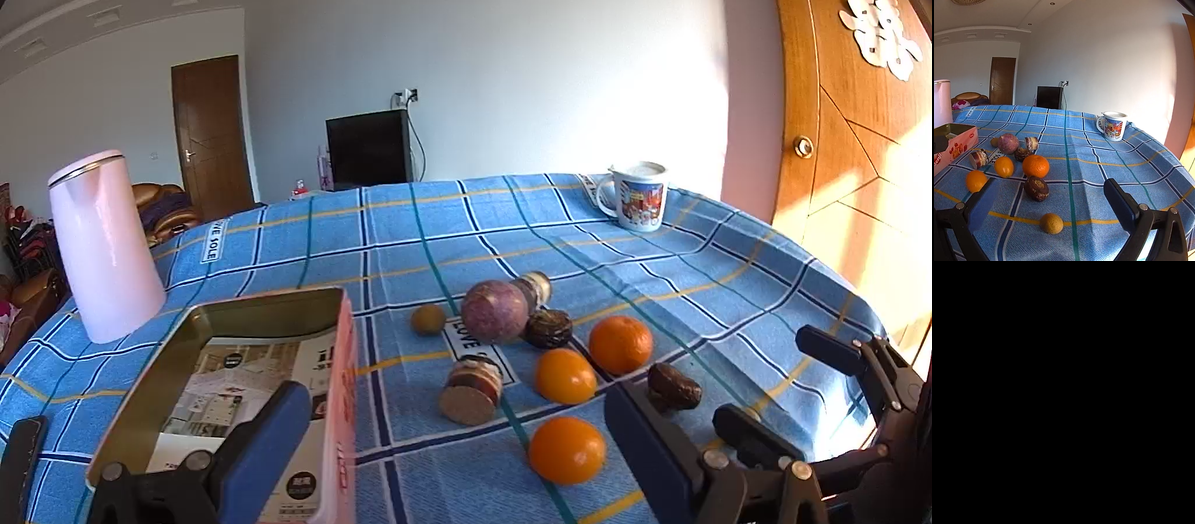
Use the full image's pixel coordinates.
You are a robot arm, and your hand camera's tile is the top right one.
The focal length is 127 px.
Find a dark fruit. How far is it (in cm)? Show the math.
Pixel: (1036, 188)
Edges: (1025, 181), (1047, 196)
Size in pixels = sqrt((1047 - 1025)^2 + (196 - 181)^2) = 27 px
True size: about 3.6 cm
Distance = focal length * true size / size in pixels = 127 * 3.6 / 27 = 16.9 cm
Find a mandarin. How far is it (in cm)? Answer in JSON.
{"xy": [1035, 166], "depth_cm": 20.0}
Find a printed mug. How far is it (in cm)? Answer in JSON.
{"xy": [1112, 126], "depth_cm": 41.2}
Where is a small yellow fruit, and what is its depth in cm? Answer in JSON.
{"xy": [1052, 223], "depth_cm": 11.6}
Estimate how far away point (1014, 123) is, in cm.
49.5
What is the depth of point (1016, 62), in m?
3.80
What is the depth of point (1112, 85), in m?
1.11
